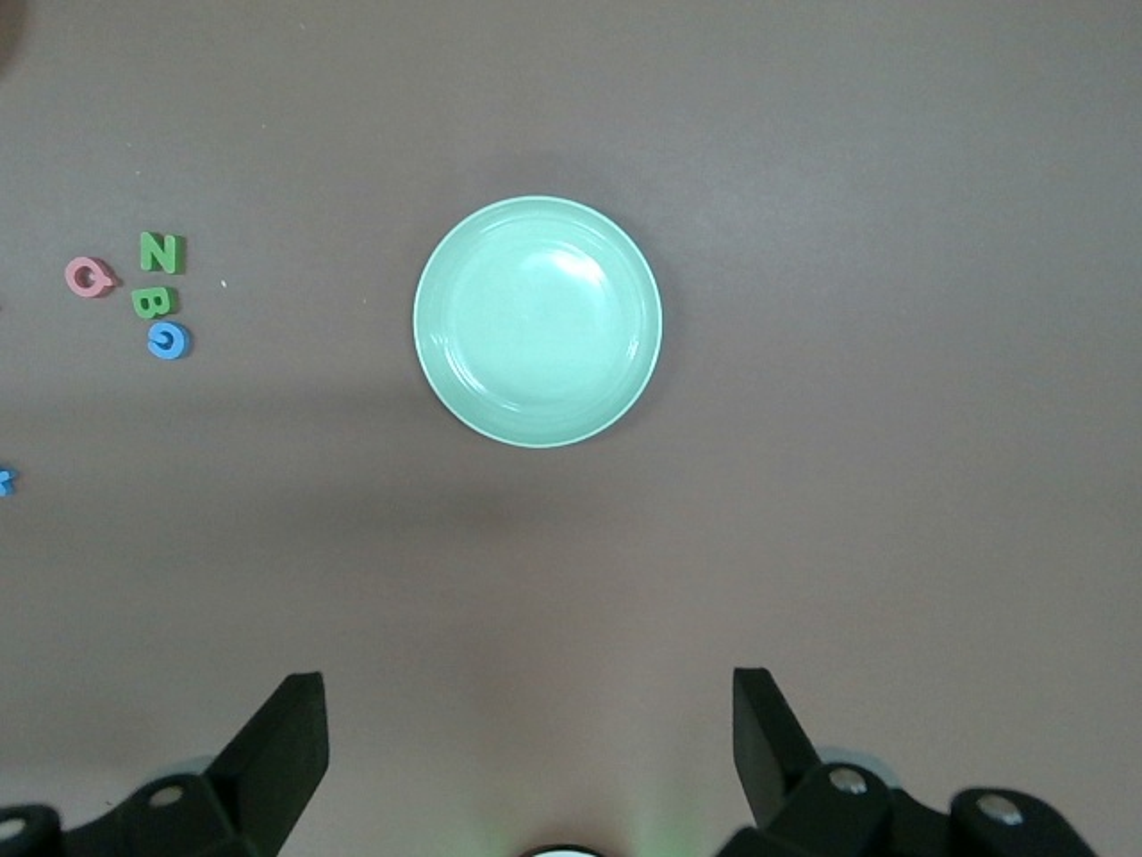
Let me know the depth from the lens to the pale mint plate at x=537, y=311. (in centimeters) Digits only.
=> 56.7
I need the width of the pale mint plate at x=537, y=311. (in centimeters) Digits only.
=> 19.7
